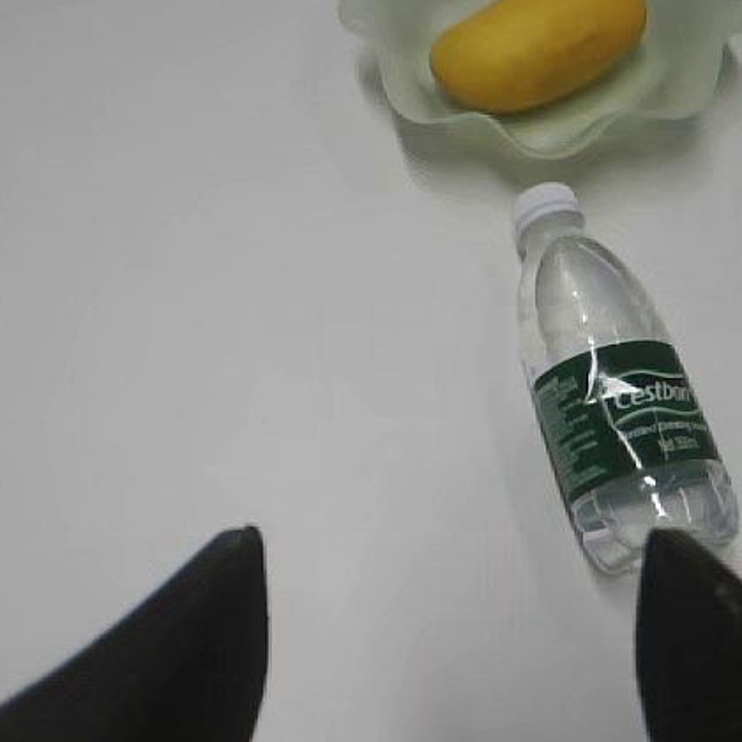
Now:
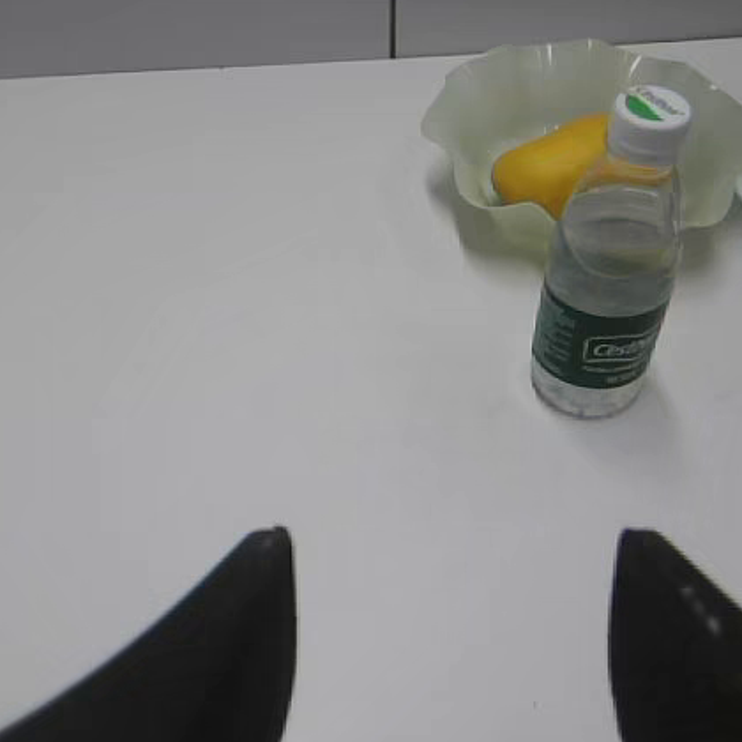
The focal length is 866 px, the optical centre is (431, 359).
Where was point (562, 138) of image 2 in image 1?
[511, 7]
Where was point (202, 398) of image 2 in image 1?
[125, 393]
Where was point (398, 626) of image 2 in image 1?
[368, 649]
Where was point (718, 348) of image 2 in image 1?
[707, 257]
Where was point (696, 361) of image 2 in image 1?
[683, 277]
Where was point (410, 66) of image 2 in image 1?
out of view
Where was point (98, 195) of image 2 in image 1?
out of view
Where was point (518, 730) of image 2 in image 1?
out of view
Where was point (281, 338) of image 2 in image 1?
[207, 303]
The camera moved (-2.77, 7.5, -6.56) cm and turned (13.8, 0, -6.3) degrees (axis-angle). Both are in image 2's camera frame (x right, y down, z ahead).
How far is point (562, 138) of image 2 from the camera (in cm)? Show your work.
Same point in image 1: (511, 7)
Lens distortion: small
With the camera's turn undone = (511, 7) rotated by (-13.8, 0, 6.3) degrees = (531, 242)
Shift in y = 242 − 138 = 104 px
Pixels from centre = 242 − 359 = -117 px
Depth = (focal length × move down − pixels from centre × move ahead) / shift = (866 × 7.5 − (-117) × (-6.56)) / 104 = (6495 − 767.52) / 104 = 5727.48 / 104 = 55.1 cm
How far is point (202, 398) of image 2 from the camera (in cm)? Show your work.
Same point in image 1: (125, 393)
Lens distortion: small
With the camera's turn undone = (125, 393) rotated by (-13.8, 0, 6.3) degrees = (101, 572)
Shift in y = 572 − 398 = 174 px
Pixels from centre = 572 − 359 = 213 px
Depth = (focal length × move down − pixels from centre × move ahead) / shift = (866 × 7.5 − 213 × (-6.56)) / 174 = (6495 − (-1397.28)) / 174 = 7892.28 / 174 = 45.4 cm
